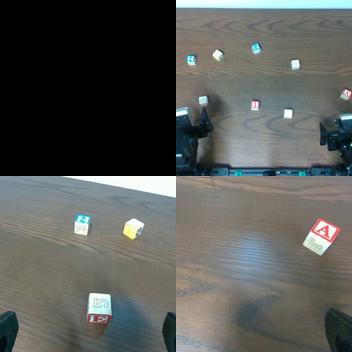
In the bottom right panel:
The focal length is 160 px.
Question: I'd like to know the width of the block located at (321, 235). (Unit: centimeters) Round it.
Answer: That'd be about 3 cm.

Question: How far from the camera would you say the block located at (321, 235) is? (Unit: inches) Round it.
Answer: Maybe 8 in.

